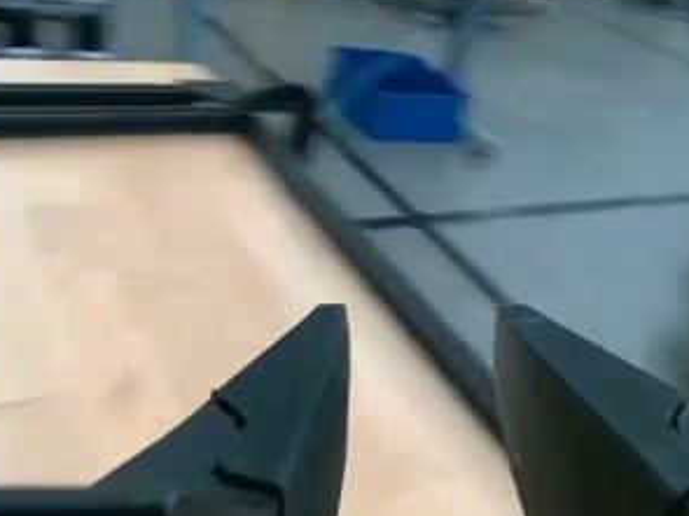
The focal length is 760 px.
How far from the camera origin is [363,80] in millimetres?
3003

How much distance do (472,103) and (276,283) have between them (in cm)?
326.4

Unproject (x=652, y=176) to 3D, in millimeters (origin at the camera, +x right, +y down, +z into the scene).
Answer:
(1345, -359, 3274)

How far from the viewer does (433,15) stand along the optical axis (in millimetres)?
4939

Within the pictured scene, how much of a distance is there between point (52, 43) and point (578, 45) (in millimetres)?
3813

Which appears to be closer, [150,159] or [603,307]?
[150,159]

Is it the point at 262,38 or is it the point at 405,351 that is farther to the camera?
the point at 262,38

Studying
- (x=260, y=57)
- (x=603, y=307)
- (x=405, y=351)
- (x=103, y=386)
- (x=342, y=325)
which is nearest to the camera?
(x=342, y=325)

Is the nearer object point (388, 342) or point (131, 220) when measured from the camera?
point (388, 342)

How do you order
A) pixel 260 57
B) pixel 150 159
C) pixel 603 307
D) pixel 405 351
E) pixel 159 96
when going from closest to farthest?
pixel 405 351
pixel 150 159
pixel 159 96
pixel 603 307
pixel 260 57

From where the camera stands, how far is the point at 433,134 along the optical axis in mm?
3082

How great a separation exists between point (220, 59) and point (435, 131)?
3.892 ft

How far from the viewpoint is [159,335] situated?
0.459 m

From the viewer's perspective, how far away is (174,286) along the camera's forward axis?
50.3 cm

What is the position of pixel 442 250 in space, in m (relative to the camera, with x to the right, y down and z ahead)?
(0.307, -0.025, 2.383)

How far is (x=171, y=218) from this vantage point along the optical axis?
0.572 metres

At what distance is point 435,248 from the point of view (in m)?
2.391

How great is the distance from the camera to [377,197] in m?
2.599

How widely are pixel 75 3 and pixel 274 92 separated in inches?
69.74

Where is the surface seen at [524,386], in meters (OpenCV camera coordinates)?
(0.022, 0.015, 0.092)

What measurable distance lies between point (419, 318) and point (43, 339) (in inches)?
9.11

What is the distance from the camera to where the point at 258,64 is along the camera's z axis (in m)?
3.624

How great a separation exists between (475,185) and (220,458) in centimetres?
284.4
